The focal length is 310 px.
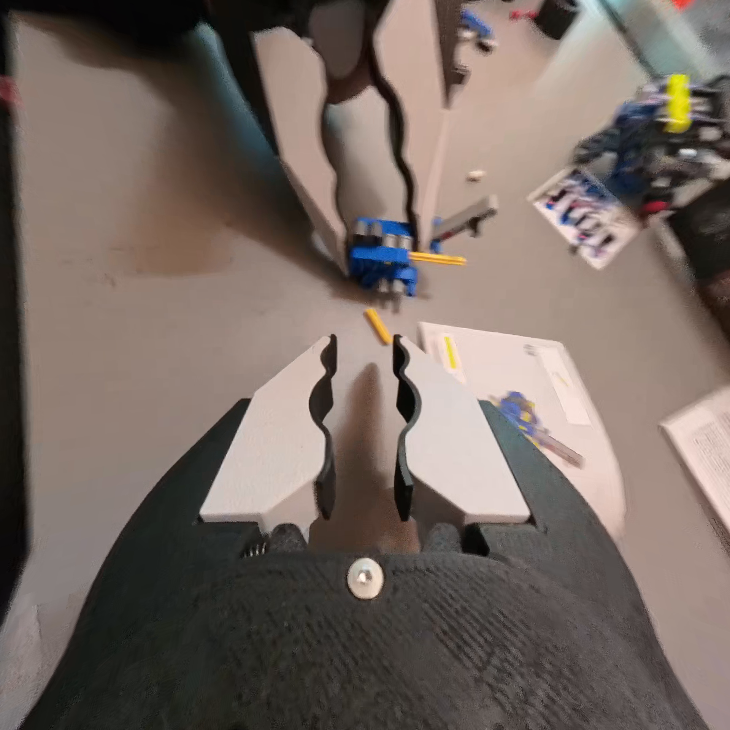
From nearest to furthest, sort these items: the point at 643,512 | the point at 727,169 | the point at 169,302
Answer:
the point at 169,302, the point at 643,512, the point at 727,169

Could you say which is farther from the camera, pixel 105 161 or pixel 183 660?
pixel 105 161

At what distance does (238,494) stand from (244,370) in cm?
9.7

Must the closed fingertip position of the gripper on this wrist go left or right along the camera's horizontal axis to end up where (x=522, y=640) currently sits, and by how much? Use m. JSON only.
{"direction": "right", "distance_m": 0.022}

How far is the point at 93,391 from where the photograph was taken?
135 millimetres

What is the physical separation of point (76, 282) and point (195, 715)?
0.180 metres

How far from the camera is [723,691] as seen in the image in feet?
0.545

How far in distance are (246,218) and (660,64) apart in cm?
55.3

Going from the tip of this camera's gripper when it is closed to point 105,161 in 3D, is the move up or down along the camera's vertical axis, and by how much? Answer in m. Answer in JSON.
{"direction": "up", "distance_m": 0.098}

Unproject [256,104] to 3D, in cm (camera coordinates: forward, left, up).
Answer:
(13.1, 4.6, 11.1)

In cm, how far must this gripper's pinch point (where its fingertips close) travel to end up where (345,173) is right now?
12.8

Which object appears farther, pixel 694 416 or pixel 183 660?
pixel 694 416

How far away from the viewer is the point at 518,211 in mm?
239

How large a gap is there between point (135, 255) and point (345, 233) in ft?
0.356

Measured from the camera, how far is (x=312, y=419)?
3.37 inches

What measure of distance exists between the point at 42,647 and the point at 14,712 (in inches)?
0.78

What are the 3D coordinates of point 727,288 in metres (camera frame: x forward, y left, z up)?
(0.246, -0.292, 0.061)

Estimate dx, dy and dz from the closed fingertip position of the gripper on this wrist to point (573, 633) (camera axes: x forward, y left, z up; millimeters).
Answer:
(-109, -30, -53)

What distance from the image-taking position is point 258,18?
0.119m

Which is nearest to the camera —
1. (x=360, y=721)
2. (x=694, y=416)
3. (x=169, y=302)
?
(x=360, y=721)

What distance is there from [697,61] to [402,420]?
65.1 centimetres

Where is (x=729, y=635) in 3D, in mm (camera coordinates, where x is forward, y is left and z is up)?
(177, -210, -156)

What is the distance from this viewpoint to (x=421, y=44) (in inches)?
4.96

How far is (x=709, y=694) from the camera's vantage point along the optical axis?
0.538 ft

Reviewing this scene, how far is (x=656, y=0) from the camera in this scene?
1.420ft

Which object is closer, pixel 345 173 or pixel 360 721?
pixel 360 721

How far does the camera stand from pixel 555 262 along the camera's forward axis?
0.232 m
